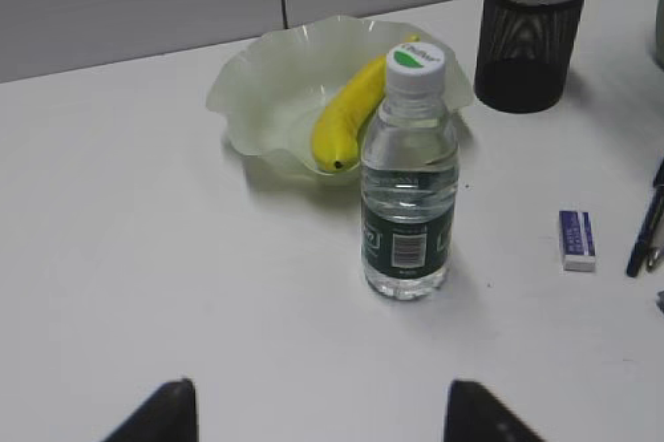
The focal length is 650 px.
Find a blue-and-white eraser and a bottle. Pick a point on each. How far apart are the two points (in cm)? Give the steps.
Blue-and-white eraser: pixel (574, 223), depth: about 46.7 cm
Bottle: pixel (408, 157), depth: about 35.3 cm
Gap across the image: about 13.9 cm
Depth gap = 46.7 - 35.3 = 11.4 cm
Total distance = sqrt(gap across the image^2 + depth gap^2) = sqrt(13.9^2 + 11.4^2) = 18.0 cm
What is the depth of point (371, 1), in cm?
70.9
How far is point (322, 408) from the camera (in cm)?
39.2
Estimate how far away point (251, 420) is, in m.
0.391
